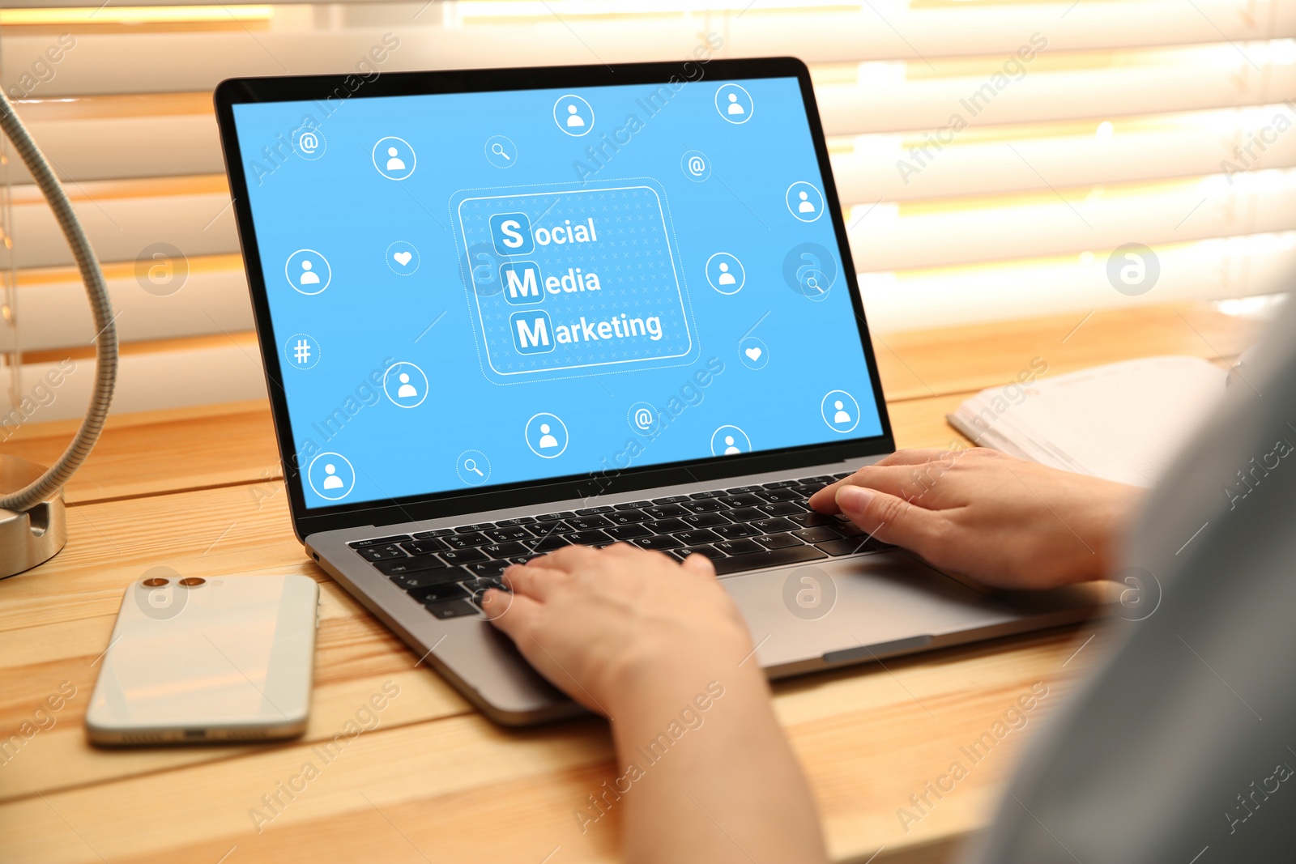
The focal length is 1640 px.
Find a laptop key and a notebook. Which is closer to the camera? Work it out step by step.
Laptop key: pixel (768, 559), depth: about 63.6 cm
Notebook: pixel (1099, 416), depth: about 80.0 cm
Compare the depths: 63.6 < 80.0
Answer: laptop key
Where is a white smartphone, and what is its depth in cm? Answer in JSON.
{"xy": [207, 661], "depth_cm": 55.7}
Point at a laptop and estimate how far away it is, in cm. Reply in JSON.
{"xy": [578, 350], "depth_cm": 73.1}
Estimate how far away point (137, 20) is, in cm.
82.3
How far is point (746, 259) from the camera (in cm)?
76.4
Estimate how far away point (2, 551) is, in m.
0.64
